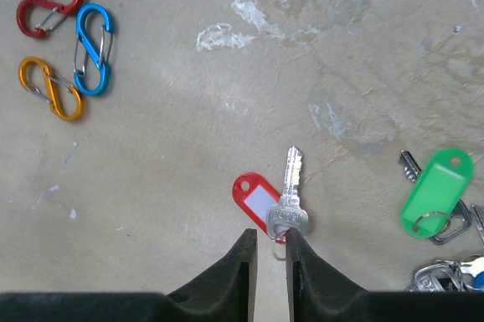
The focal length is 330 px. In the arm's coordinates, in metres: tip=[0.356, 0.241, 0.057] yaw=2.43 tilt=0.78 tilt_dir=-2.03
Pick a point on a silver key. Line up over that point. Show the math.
Silver key: at (285, 216)
Spot straight below the gripper: (285, 220)
Offset right in the picture ≈ 0.000 m
Offset up in the picture ≈ 0.001 m
Picture right, in the arm's axes = (cos(yaw), sin(yaw)) = (cos(2.43), sin(2.43)) = (-0.757, 0.653)
Picture up, in the arm's axes = (-sin(yaw), cos(yaw)) = (-0.653, -0.757)
Move = offset right × picture right + offset up × picture up = 0.000 × (-0.757, 0.653) + 0.001 × (-0.653, -0.757) = (-0.001, -0.001) m
Goal = tip + move = (0.356, 0.241) + (-0.001, -0.001) = (0.355, 0.240) m
Distance to move = √((-0.001)² + (-0.001)²) = 0.001 m
Lined up before the move (within 0.02 m)? 0.001 < 0.02, so yes
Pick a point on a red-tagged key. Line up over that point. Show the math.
Red-tagged key: at (254, 195)
Spot straight below the gripper: (285, 220)
Offset right in the picture ≈ -0.020 m
Offset up in the picture ≈ 0.012 m
Picture right, in the arm's axes = (cos(yaw), sin(yaw)) = (cos(2.43), sin(2.43)) = (-0.757, 0.653)
Picture up, in the arm's axes = (-sin(yaw), cos(yaw)) = (-0.653, -0.757)
Move = offset right × picture right + offset up × picture up = -0.020 × (-0.757, 0.653) + 0.012 × (-0.653, -0.757) = (0.007, -0.022) m
Goal = tip + move = (0.356, 0.241) + (0.007, -0.022) = (0.363, 0.219) m
Distance to move = √(0.007² + (-0.022)²) = 0.023 m
Lined up before the move (within 0.02 m)? 0.023 ≥ 0.02, so no
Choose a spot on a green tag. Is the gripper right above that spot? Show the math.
Green tag: at (445, 178)
Spot straight below the gripper: (285, 220)
Offset right in the picture ≈ 0.081 m
Offset up in the picture ≈ 0.024 m
Picture right, in the arm's axes = (cos(yaw), sin(yaw)) = (cos(2.43), sin(2.43)) = (-0.757, 0.653)
Picture up, in the arm's axes = (-sin(yaw), cos(yaw)) = (-0.653, -0.757)
Move = offset right × picture right + offset up × picture up = 0.081 × (-0.757, 0.653) + 0.024 × (-0.653, -0.757) = (-0.077, 0.035) m
Goal = tip + move = (0.356, 0.241) + (-0.077, 0.035) = (0.279, 0.276) m
Distance to move = √((-0.077)² + 0.035²) = 0.085 m
Lined up (within 0.02 m)? 0.085 ≥ 0.02, so no
